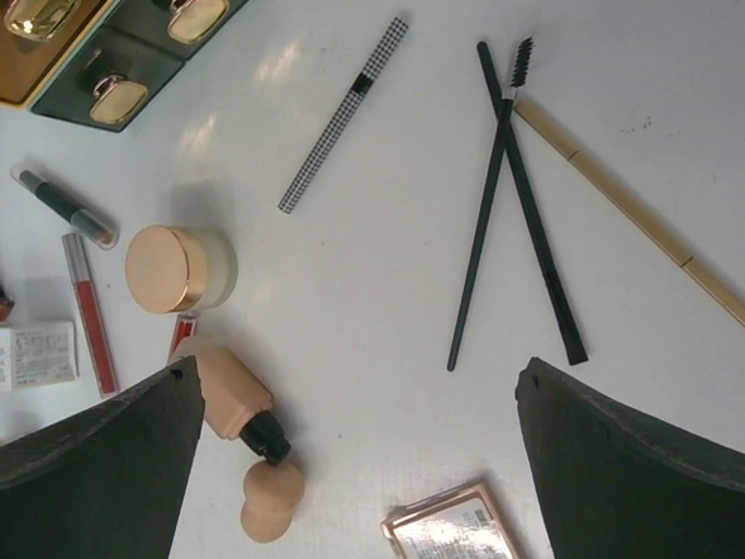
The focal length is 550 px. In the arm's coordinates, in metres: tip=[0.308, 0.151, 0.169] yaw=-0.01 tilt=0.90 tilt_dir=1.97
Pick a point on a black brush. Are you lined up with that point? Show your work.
Black brush: at (523, 53)
Spot straight below the gripper: (494, 311)
Gap right in the picture ≈ 0.016 m
Gap up in the picture ≈ 0.128 m
Picture right, in the arm's axes = (cos(yaw), sin(yaw)) = (cos(-0.01), sin(-0.01)) = (1.000, -0.010)
Picture up, in the arm's axes = (-sin(yaw), cos(yaw)) = (0.010, 1.000)
Move = gap right × picture right + gap up × picture up = 0.016 × (1.000, -0.010) + 0.128 × (0.010, 1.000) = (0.017, 0.128) m
New position = tip + move = (0.308, 0.151) + (0.017, 0.128) = (0.325, 0.279) m
Distance to move = √(0.017² + 0.128²) = 0.129 m
Lined up (within 0.02 m)? 0.129 ≥ 0.02, so no
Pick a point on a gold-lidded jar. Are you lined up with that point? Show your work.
Gold-lidded jar: at (180, 259)
Spot straight below the gripper: (494, 311)
Gap right in the picture ≈ -0.179 m
Gap up in the picture ≈ 0.027 m
Picture right, in the arm's axes = (cos(yaw), sin(yaw)) = (cos(-0.01), sin(-0.01)) = (1.000, -0.010)
Picture up, in the arm's axes = (-sin(yaw), cos(yaw)) = (0.010, 1.000)
Move = gap right × picture right + gap up × picture up = -0.179 × (1.000, -0.010) + 0.027 × (0.010, 1.000) = (-0.179, 0.029) m
New position = tip + move = (0.308, 0.151) + (-0.179, 0.029) = (0.129, 0.180) m
Distance to move = √((-0.179)² + 0.029²) = 0.181 m
Lined up (within 0.02 m)? 0.181 ≥ 0.02, so no
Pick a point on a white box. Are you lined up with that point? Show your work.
White box: at (23, 358)
Spot straight below the gripper: (494, 311)
Gap right in the picture ≈ -0.339 m
Gap up in the picture ≈ -0.046 m
Picture right, in the arm's axes = (cos(yaw), sin(yaw)) = (cos(-0.01), sin(-0.01)) = (1.000, -0.010)
Picture up, in the arm's axes = (-sin(yaw), cos(yaw)) = (0.010, 1.000)
Move = gap right × picture right + gap up × picture up = -0.339 × (1.000, -0.010) + (-0.046) × (0.010, 1.000) = (-0.339, -0.043) m
New position = tip + move = (0.308, 0.151) + (-0.339, -0.043) = (-0.031, 0.108) m
Distance to move = √((-0.339)² + (-0.043)²) = 0.342 m
Lined up (within 0.02 m)? 0.342 ≥ 0.02, so no
